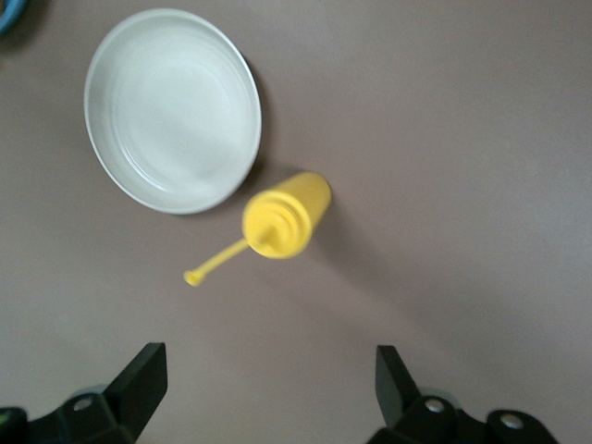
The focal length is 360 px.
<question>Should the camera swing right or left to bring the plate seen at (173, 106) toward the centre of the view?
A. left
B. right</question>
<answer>A</answer>
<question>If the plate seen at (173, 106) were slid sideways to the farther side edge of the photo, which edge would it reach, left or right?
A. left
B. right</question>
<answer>B</answer>
